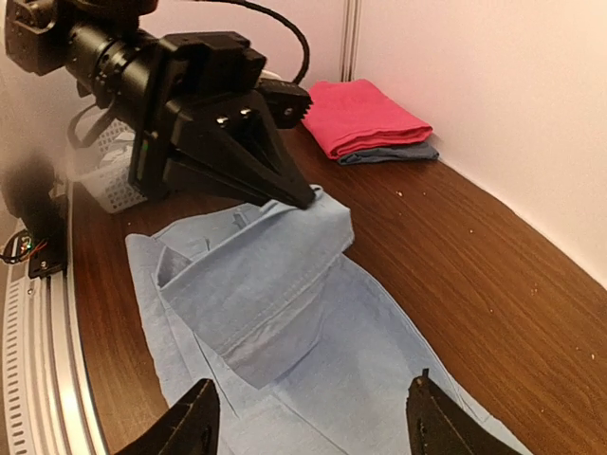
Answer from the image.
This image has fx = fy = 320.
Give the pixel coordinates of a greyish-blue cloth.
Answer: x=395, y=154
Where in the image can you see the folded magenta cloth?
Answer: x=365, y=115
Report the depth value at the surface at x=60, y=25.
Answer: 142 millimeters
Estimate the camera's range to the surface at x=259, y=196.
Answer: 164 millimeters
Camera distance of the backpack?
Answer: no backpack in view
